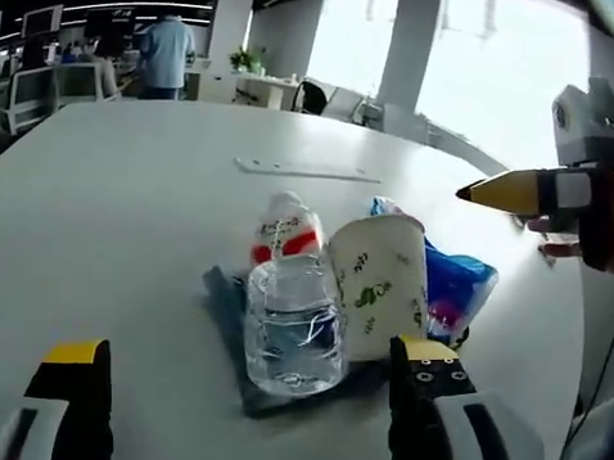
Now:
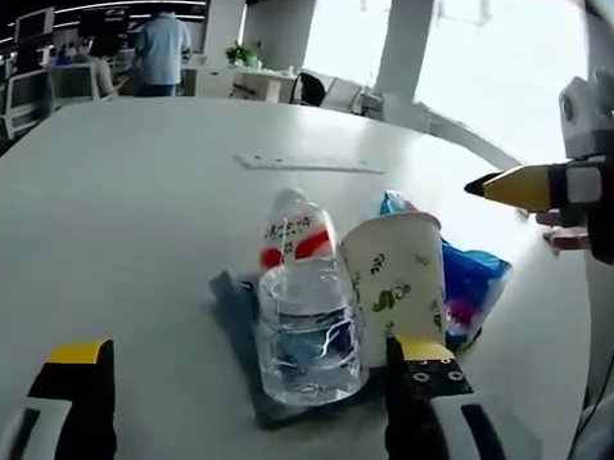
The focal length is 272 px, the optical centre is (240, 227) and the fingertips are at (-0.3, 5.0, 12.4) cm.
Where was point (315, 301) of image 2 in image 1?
[301, 296]
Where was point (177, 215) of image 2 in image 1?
[175, 214]
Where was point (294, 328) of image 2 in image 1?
[280, 320]
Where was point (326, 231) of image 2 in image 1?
[314, 231]
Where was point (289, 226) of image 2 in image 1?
[280, 226]
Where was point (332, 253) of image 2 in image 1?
[318, 251]
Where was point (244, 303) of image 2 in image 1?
[235, 297]
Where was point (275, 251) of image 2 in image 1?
[265, 248]
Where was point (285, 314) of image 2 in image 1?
[274, 310]
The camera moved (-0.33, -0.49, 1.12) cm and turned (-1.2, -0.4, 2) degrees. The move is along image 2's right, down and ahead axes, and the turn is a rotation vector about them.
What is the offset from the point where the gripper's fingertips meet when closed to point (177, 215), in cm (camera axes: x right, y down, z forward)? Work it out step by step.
Match in image 1: (175, 214)
Lens distortion: small
With the camera's turn undone = (175, 214) rotated by (1.2, 0.4, -2) degrees = (176, 211)
Parallax in y = 211 - 215 = -4 px, too small to triangulate
Depth by eye ≈ 26.7 cm
Right of the camera = (x - centre x) * depth / focal length = (177 - 240) * 26.7 / 272 = -6.2 cm
Down from the camera = (y - centre y) * depth / focal length = (215 - 227) * 26.7 / 272 = -1.2 cm
Offset = (right, down, depth) - fingertips = (-6.2, -1.2, 26.7) - (-0.3, 5.0, 12.4) = (-5.9, -6.2, 14.3) cm
Between the fingers? no
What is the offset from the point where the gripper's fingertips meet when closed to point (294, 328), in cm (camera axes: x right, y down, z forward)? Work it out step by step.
Match in image 1: (280, 320)
Lens distortion: too large to triangulate
Depth by eye ≈ 12.9 cm
Right of the camera ≈ 2.7 cm
Down from the camera ≈ 5.1 cm
Offset = (right, down, depth) - fingertips = (2.7, 5.1, 12.9) - (-0.3, 5.0, 12.4) = (3.0, 0.1, 0.5) cm
Between the fingers? maybe
